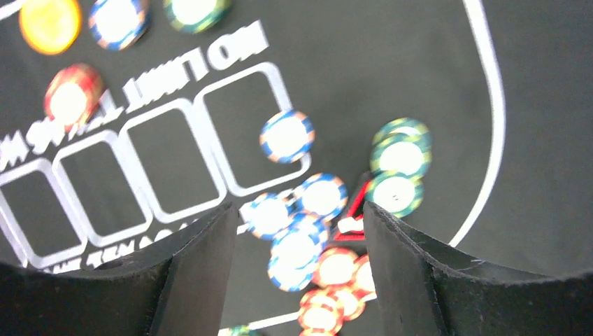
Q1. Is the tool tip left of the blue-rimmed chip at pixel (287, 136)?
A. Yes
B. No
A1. B.

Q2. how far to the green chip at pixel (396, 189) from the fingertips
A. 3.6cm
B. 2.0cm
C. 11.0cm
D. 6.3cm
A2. C.

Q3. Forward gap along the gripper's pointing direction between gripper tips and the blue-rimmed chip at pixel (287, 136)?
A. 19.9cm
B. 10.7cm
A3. B.

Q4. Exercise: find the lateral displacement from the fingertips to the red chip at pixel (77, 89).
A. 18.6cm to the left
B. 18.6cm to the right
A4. A.

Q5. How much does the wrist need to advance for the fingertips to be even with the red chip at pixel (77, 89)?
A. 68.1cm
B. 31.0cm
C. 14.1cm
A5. C.

